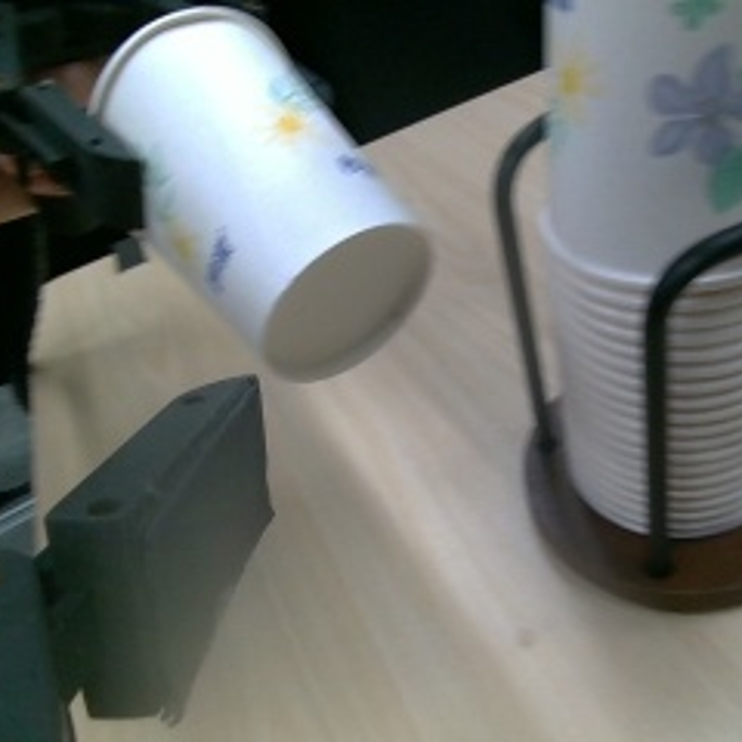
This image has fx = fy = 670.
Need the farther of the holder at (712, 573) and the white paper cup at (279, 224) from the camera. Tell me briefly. Looks like the holder.
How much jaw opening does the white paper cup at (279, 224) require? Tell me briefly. 55 mm wide.
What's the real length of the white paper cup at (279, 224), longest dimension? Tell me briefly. Roughly 100 mm.
